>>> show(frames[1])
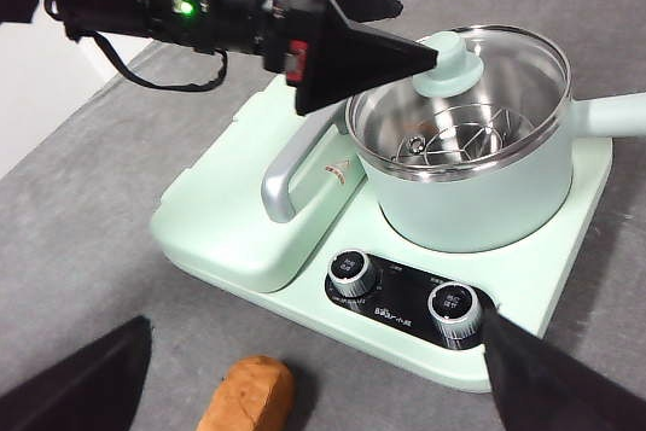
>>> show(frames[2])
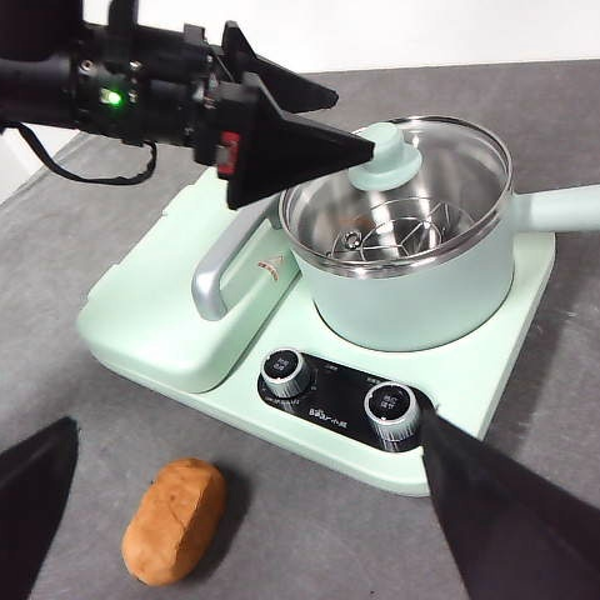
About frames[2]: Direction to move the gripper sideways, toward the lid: right.
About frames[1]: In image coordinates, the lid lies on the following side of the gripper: right.
